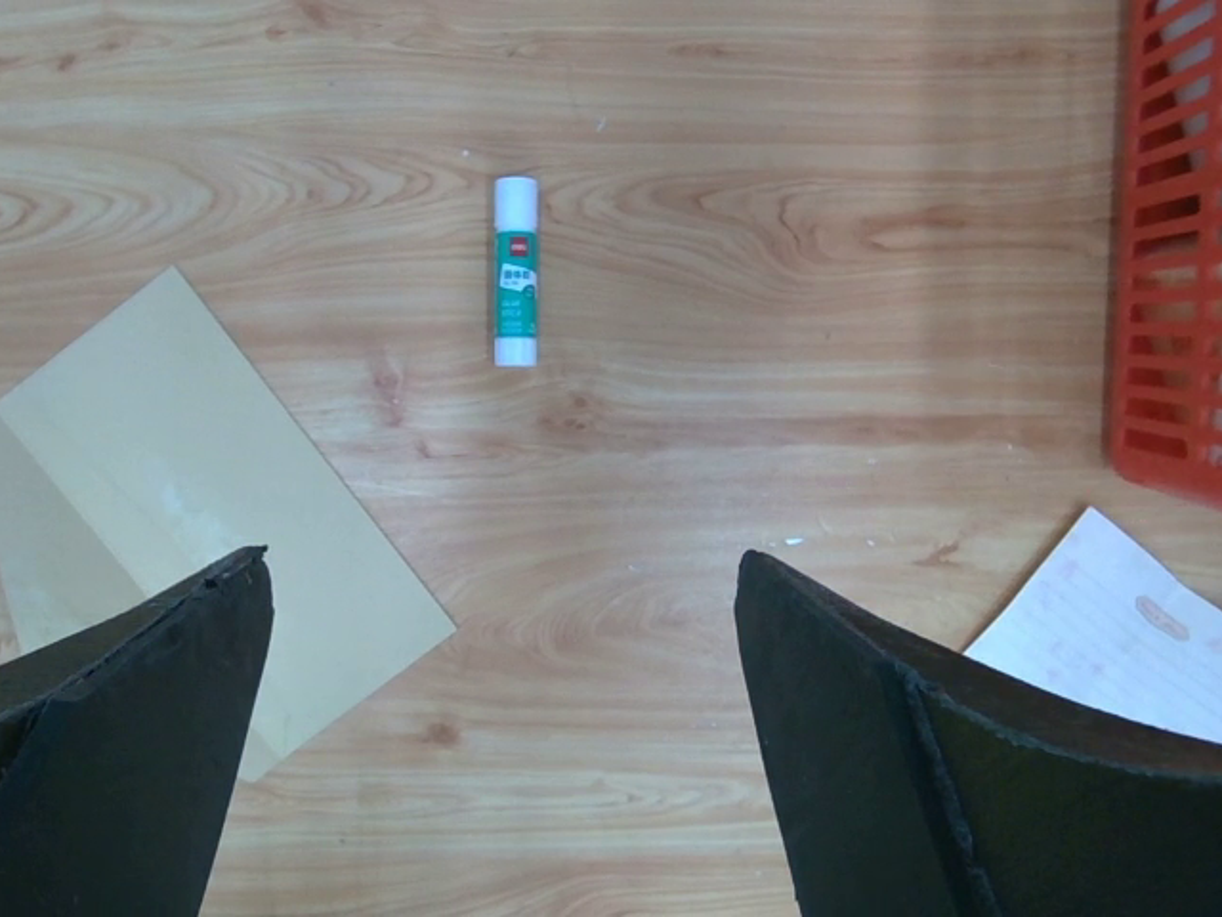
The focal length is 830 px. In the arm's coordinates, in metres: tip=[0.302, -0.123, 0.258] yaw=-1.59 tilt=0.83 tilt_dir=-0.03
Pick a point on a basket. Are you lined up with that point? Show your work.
Basket: at (1205, 415)
Going straight down, the gripper lands at: (497, 473)
Error right in the picture ≈ 0.302 m
Error up in the picture ≈ 0.031 m
Picture right, in the arm's axes = (cos(yaw), sin(yaw)) = (cos(-1.59), sin(-1.59)) = (-0.019, -1.000)
Picture up, in the arm's axes = (-sin(yaw), cos(yaw)) = (1.000, -0.019)
Move = error right · picture right + error up · picture up = 0.302 · (-0.019, -1.000) + 0.031 · (1.000, -0.019) = (0.025, -0.303) m
New position = tip + move = (0.302, -0.123) + (0.025, -0.303) = (0.327, -0.426) m
Length of the move = √(0.025² + (-0.303)²) = 0.304 m
Lined up (within 0.02 m)? 0.304 ≥ 0.02, so no
